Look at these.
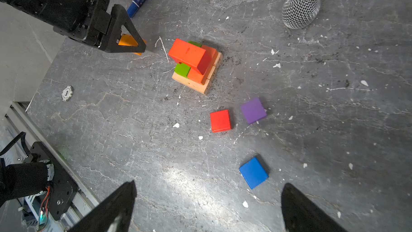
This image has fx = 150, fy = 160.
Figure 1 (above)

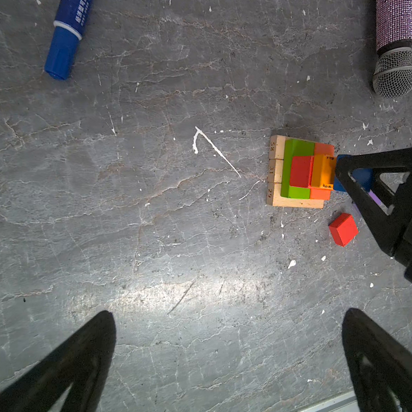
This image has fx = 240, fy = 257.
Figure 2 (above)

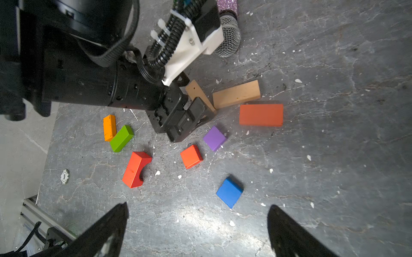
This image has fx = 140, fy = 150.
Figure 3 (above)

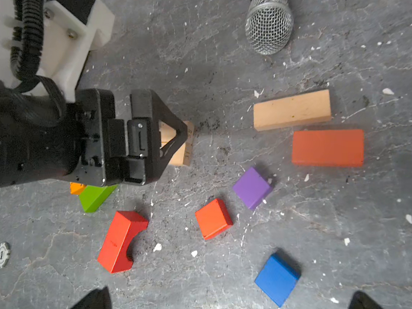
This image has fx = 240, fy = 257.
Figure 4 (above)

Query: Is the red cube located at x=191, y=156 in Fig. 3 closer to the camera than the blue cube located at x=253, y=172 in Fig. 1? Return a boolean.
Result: False
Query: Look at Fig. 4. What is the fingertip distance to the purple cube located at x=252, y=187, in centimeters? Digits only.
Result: 15.4
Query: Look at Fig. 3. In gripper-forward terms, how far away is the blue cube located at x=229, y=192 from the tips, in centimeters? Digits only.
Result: 9.1
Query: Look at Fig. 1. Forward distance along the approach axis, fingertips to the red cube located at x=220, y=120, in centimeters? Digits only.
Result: 14.1
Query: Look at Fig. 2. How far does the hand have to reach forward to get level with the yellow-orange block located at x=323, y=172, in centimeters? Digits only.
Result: 13.6
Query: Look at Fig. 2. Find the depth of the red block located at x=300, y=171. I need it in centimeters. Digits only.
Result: 23.7
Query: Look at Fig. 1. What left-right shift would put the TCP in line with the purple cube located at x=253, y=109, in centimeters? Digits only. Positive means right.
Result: 7.1
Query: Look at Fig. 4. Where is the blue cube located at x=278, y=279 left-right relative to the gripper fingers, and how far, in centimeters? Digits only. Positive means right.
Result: 4.6
